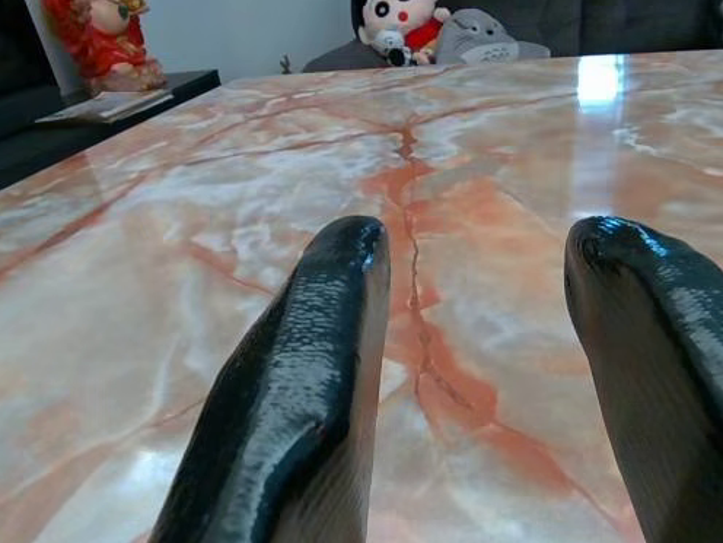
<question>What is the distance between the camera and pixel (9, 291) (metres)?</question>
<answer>0.356m</answer>
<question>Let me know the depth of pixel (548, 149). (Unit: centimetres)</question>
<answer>44.2cm</answer>
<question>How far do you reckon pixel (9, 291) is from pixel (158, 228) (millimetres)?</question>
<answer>94mm</answer>
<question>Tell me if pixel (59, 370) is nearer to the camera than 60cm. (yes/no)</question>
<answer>yes</answer>
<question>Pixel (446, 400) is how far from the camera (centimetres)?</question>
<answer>22.4cm</answer>
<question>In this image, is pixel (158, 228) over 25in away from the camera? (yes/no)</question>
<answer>no</answer>
